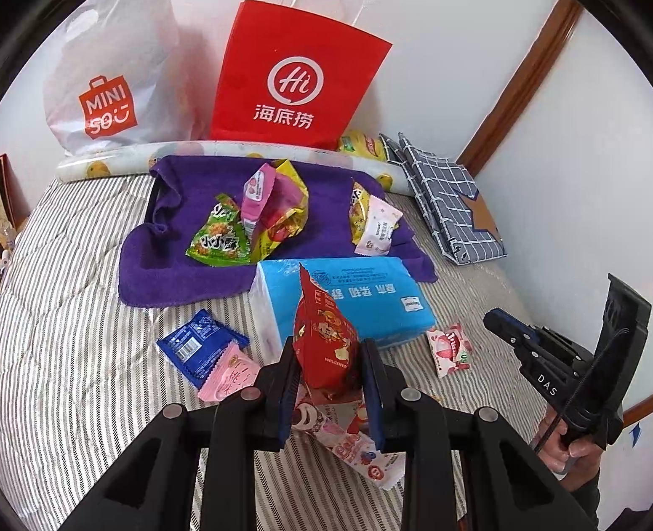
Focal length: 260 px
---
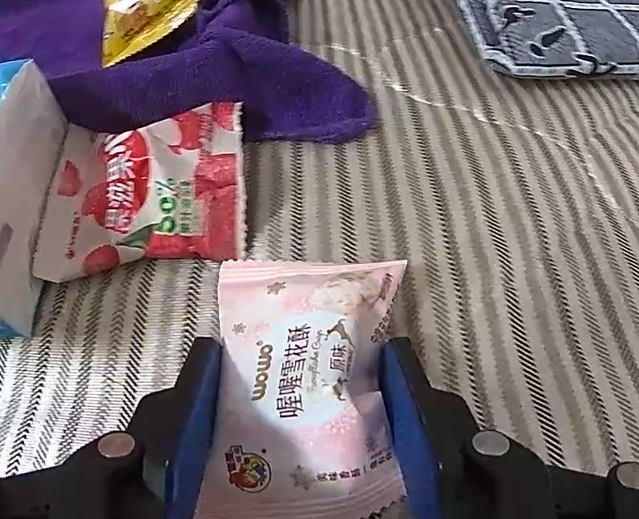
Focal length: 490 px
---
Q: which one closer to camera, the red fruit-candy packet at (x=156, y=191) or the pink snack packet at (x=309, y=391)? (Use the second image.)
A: the pink snack packet
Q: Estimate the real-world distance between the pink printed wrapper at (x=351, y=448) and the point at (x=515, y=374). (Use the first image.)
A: around 33.1 centimeters
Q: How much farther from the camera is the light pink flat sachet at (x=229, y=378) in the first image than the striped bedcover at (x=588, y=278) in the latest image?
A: 3.0 centimeters
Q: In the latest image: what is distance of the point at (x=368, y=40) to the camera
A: around 22.8 centimeters
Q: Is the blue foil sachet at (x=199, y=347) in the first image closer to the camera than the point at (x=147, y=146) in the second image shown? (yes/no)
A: no
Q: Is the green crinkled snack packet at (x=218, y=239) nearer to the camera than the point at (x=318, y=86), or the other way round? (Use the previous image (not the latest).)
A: the green crinkled snack packet at (x=218, y=239)
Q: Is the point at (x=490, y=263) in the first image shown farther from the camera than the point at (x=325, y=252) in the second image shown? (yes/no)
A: yes
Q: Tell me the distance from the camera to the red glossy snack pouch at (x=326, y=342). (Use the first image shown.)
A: around 9.7 centimeters
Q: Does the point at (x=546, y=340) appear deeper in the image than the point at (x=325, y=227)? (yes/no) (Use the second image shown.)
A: no
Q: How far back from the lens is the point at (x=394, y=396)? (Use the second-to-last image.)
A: around 7.2 centimeters
